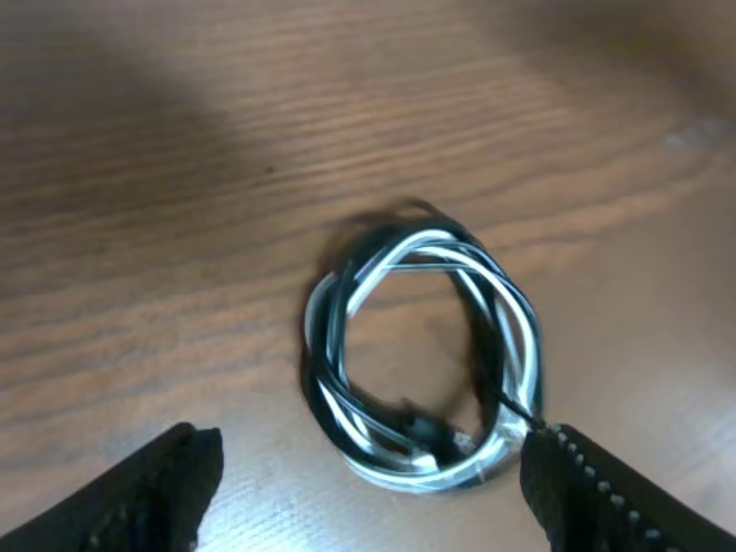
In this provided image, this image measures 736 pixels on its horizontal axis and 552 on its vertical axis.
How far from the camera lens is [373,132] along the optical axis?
26.0 cm

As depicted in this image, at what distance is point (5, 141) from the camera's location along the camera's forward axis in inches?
7.67

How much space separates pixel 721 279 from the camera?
0.356 metres

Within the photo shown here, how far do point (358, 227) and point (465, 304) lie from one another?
2.82 inches

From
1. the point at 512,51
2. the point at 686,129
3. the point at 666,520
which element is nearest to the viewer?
the point at 666,520

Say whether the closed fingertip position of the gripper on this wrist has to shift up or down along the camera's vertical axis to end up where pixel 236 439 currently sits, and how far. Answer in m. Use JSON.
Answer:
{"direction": "down", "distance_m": 0.036}

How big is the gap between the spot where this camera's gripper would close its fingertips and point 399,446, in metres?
0.139

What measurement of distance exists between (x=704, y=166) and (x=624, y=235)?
0.110 m

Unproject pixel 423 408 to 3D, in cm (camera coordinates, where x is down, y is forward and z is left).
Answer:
(6.6, 24.9, -2.8)

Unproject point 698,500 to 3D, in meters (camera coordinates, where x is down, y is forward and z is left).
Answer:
(0.146, 0.317, -0.214)

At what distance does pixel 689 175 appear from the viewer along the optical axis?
1.176 ft

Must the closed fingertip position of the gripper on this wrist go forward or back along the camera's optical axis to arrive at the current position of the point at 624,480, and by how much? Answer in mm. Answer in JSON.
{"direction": "back", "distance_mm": 25}

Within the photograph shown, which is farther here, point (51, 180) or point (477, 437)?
point (477, 437)

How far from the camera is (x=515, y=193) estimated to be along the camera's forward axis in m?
0.292

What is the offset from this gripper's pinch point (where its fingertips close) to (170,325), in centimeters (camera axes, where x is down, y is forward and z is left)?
(-1.3, 11.4, 8.3)

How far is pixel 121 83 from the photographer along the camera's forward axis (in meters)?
0.215

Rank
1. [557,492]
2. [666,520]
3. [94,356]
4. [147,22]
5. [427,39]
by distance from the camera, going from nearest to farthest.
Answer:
[666,520] → [557,492] → [94,356] → [147,22] → [427,39]

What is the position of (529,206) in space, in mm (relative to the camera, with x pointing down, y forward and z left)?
(-41, 294, -96)

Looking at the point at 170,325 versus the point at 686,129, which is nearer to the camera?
the point at 170,325

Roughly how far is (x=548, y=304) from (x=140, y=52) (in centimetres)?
24.6

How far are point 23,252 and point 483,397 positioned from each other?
220 millimetres

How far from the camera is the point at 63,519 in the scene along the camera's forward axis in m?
0.061

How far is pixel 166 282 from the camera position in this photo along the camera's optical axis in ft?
0.691

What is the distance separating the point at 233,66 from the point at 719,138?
367mm

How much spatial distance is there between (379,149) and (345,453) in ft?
0.493

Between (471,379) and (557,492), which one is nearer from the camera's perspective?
(557,492)

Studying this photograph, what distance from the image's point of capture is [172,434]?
0.086m
